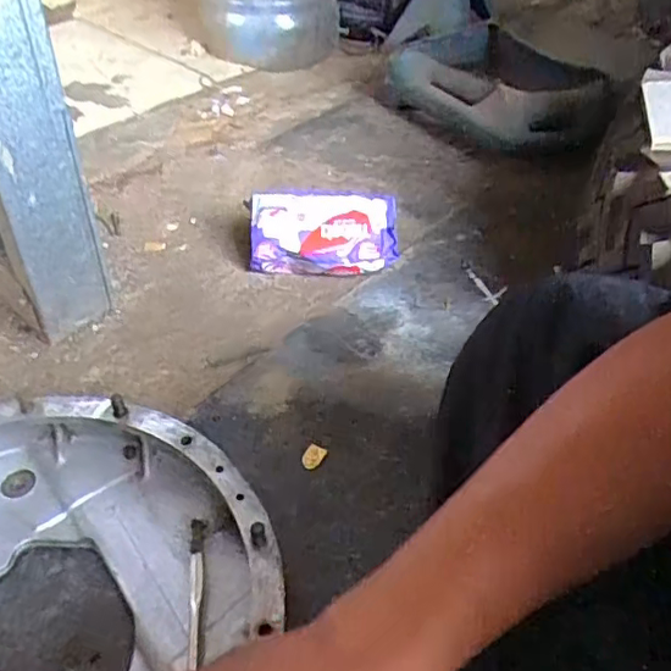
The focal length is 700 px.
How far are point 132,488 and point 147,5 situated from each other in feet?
2.965

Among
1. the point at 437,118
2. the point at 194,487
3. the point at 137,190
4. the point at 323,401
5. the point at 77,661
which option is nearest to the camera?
the point at 77,661

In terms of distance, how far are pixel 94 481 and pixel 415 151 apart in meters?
0.602

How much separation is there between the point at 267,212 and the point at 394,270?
0.491 feet

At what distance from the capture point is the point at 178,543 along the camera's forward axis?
516mm

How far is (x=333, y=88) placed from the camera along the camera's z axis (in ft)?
3.378

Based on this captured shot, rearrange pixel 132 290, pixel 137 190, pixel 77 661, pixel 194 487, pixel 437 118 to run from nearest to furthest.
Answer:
1. pixel 77 661
2. pixel 194 487
3. pixel 132 290
4. pixel 137 190
5. pixel 437 118

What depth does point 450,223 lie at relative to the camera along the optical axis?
2.791ft

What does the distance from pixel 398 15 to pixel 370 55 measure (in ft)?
0.237

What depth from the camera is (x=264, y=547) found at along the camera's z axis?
0.464 metres

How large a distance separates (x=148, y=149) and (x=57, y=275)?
0.348 m

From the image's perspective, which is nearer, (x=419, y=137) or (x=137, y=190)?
(x=137, y=190)

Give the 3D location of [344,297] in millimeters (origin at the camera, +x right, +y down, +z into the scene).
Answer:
(10, -41, 740)

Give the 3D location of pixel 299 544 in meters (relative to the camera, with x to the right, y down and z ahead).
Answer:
(-0.028, 0.165, 0.551)

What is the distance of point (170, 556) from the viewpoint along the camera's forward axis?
0.509 metres

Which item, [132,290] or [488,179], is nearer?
[132,290]

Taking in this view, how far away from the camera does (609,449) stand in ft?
1.056

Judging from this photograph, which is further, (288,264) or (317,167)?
(317,167)

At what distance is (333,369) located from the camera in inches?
26.25

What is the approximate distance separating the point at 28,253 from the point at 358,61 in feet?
2.112

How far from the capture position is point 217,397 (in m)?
0.639

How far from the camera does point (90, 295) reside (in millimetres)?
665

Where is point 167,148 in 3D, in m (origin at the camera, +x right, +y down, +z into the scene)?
(-0.224, -0.250, 0.931)
